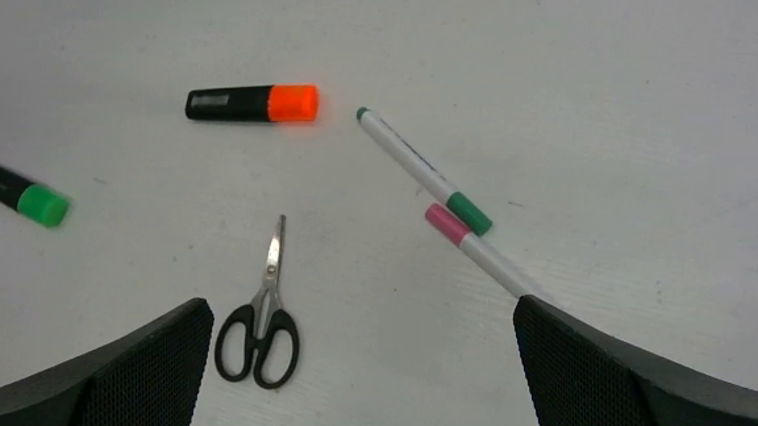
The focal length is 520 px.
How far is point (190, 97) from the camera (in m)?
0.396
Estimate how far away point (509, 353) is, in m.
0.308
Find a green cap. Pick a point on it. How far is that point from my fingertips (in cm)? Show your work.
Where the fingertips would meet: at (362, 300), depth ≈ 14.9 cm
Green cap: at (42, 204), depth ≈ 40.0 cm
Ahead = object depth − fingertip depth = 40.0 − 14.9 = 25.1 cm
Right of the fingertips ≈ -25.1 cm
Down from the fingertips ≈ -4.4 cm
Distance = √(ahead² + right² + down²) = √(25.1² + (-25.1)² + (-4.4)²) = 35.8 cm
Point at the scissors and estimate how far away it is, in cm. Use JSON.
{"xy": [279, 321], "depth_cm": 34.2}
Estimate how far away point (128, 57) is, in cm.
43.7
